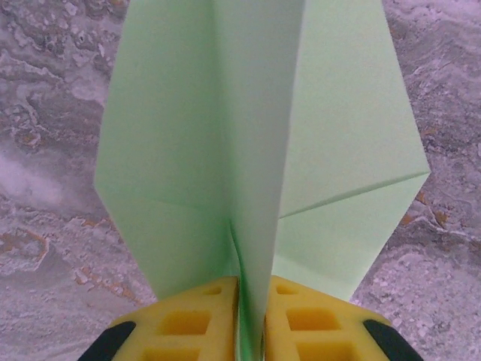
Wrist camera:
wrist cam up-down from the gripper's centerline to the plane at x=225, y=135: 1.8 inches up
the plane at x=225, y=135 side-to-side offset from the gripper axis: 0.3 inches to the left
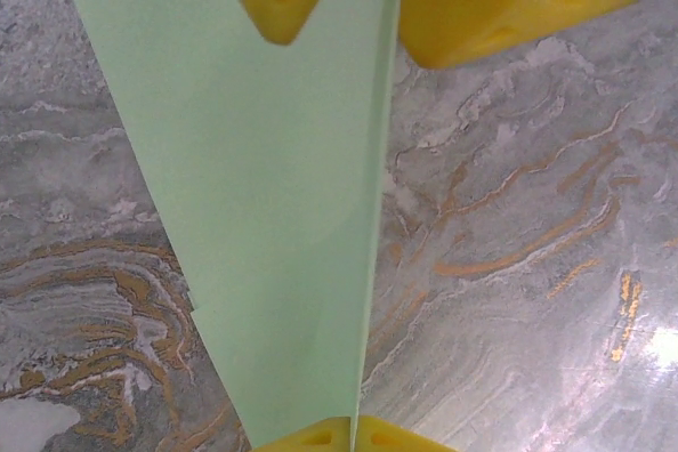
wrist cam up-down from the gripper's centerline to the paper plane at x=268, y=206: 1.5 inches up
the paper plane at x=268, y=206 side-to-side offset from the gripper axis: 0.8 inches to the left
